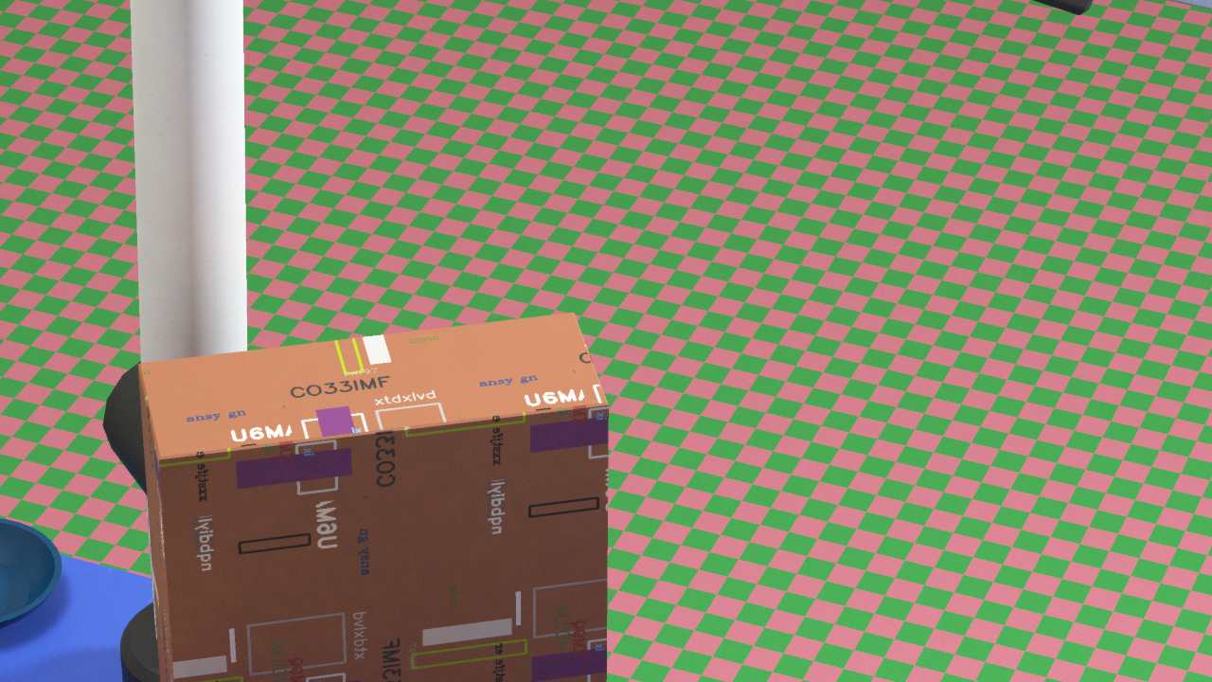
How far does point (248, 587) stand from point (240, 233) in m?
0.14

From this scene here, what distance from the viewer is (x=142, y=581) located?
5.928ft

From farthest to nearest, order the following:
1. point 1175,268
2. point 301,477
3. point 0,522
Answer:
point 1175,268
point 0,522
point 301,477

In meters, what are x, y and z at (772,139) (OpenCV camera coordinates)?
(0.135, -0.163, 3.390)

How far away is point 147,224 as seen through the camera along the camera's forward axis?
1592mm

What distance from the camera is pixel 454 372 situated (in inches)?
61.57

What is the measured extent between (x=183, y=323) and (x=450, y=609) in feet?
0.50

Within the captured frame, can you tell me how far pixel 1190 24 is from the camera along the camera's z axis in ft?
11.63

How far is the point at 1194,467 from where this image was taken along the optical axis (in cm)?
302.4

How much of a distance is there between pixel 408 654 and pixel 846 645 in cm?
128.4

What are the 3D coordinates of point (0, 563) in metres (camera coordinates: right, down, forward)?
(-0.262, 0.096, 1.809)

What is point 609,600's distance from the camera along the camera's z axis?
2.89m

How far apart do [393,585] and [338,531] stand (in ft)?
0.12

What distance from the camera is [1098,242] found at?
3.27 metres

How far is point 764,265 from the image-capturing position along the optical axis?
3238mm

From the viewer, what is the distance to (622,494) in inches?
117.82

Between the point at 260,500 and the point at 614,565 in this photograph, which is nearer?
the point at 260,500

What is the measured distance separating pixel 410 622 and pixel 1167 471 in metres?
1.51

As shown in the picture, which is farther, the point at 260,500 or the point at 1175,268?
the point at 1175,268

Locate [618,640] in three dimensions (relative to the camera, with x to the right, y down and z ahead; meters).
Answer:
(0.009, 0.205, 2.855)

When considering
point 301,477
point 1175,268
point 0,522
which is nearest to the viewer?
point 301,477

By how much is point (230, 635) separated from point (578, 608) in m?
0.13
